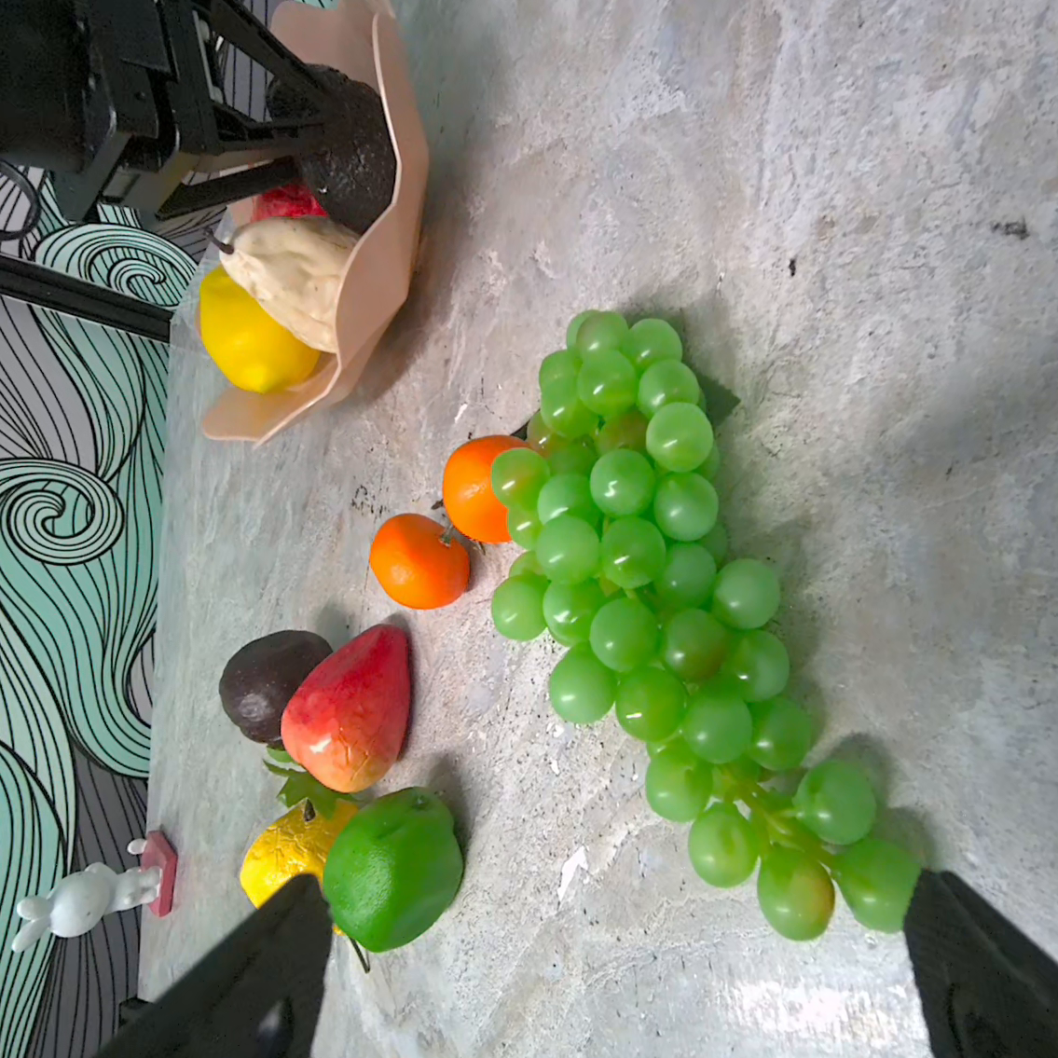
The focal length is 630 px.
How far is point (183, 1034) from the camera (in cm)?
6.5
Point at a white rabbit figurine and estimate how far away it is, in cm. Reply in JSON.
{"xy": [90, 893], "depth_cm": 49.6}
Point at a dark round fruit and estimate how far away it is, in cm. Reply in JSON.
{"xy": [265, 671], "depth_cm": 32.8}
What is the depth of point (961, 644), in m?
0.152
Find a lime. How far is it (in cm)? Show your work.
Pixel: (395, 854)
Edges: (346, 826), (443, 910)
Size in pixels = √((443 - 346)² + (910 - 826)²) = 128 px
True size ≈ 5.2 cm
Depth = focal length · true size / size in pixels = 630 · 5.2 / 128 = 25.6 cm
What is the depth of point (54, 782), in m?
0.631
